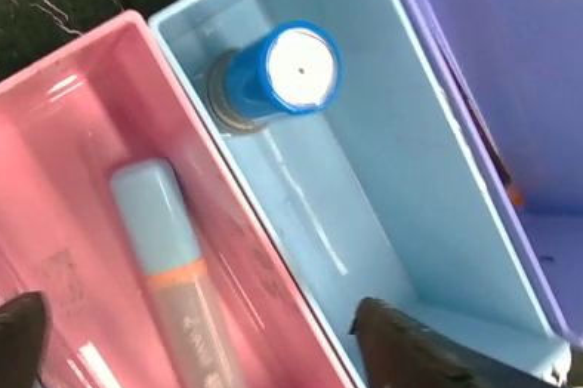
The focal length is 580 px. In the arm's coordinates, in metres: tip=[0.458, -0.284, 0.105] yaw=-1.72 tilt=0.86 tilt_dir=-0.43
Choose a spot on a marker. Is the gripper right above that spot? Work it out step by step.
Marker: pixel (156, 228)
Going straight down, the gripper lands at: (147, 276)
Error right in the picture ~ 0.001 m
Error up in the picture ~ 0.018 m
Picture right, in the arm's axes = (cos(yaw), sin(yaw)) = (cos(-1.72), sin(-1.72)) = (-0.149, -0.989)
Picture up, in the arm's axes = (-sin(yaw), cos(yaw)) = (0.989, -0.149)
Move = error right * picture right + error up * picture up = 0.001 * (-0.149, -0.989) + 0.018 * (0.989, -0.149) = (0.018, -0.004) m
Goal = tip + move = (0.458, -0.284) + (0.018, -0.004) = (0.476, -0.288) m
Length of the move = sqrt(0.018**2 + (-0.004)**2) = 0.018 m
Lined up (within 0.02 m)? 0.018 < 0.02, so yes
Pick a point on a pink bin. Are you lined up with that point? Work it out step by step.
Pink bin: pixel (15, 184)
Going straight down, the gripper lands at: (147, 276)
Error right in the picture ~ -0.046 m
Error up in the picture ~ 0.033 m
Picture right, in the arm's axes = (cos(yaw), sin(yaw)) = (cos(-1.72), sin(-1.72)) = (-0.149, -0.989)
Picture up, in the arm's axes = (-sin(yaw), cos(yaw)) = (0.989, -0.149)
Move = error right * picture right + error up * picture up = -0.046 * (-0.149, -0.989) + 0.033 * (0.989, -0.149) = (0.039, 0.041) m
Goal = tip + move = (0.458, -0.284) + (0.039, 0.041) = (0.497, -0.243) m
Length of the move = sqrt(0.039**2 + 0.041**2) = 0.057 m
Lined up (within 0.02 m)? 0.057 >= 0.02, so no
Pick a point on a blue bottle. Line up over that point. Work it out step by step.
Blue bottle: pixel (278, 73)
Going straight down, the gripper lands at: (147, 276)
Error right in the picture ~ 0.028 m
Error up in the picture ~ 0.066 m
Picture right, in the arm's axes = (cos(yaw), sin(yaw)) = (cos(-1.72), sin(-1.72)) = (-0.149, -0.989)
Picture up, in the arm's axes = (-sin(yaw), cos(yaw)) = (0.989, -0.149)
Move = error right * picture right + error up * picture up = 0.028 * (-0.149, -0.989) + 0.066 * (0.989, -0.149) = (0.061, -0.038) m
Goal = tip + move = (0.458, -0.284) + (0.061, -0.038) = (0.519, -0.322) m
Length of the move = sqrt(0.061**2 + (-0.038)**2) = 0.072 m
Lined up before moving (within 0.02 m)? 0.072 >= 0.02, so no
